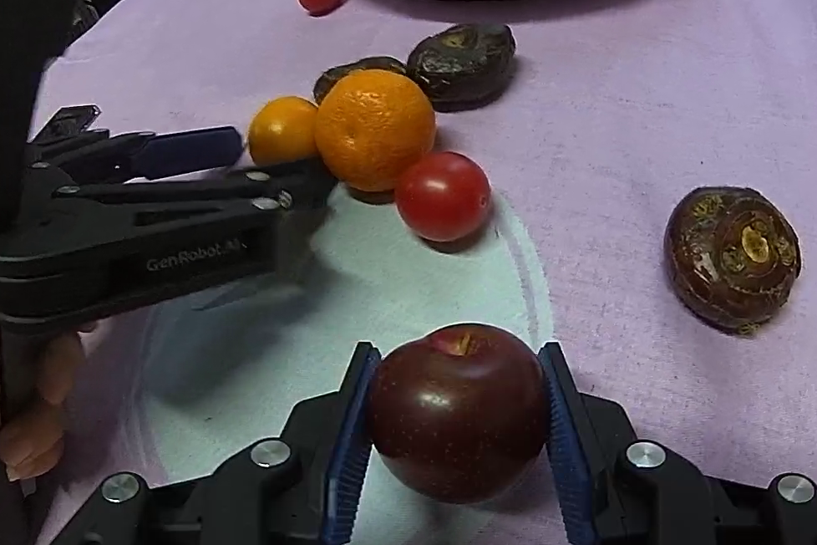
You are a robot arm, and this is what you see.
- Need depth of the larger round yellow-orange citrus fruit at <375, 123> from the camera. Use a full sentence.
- The camera sees the larger round yellow-orange citrus fruit at <375, 123> at a depth of 16.9 centimetres.
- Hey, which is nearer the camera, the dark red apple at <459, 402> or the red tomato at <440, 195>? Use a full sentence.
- Between the dark red apple at <459, 402> and the red tomato at <440, 195>, the one closer to the camera is the dark red apple.
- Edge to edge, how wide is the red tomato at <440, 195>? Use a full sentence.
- The red tomato at <440, 195> has a width of 2.9 centimetres.
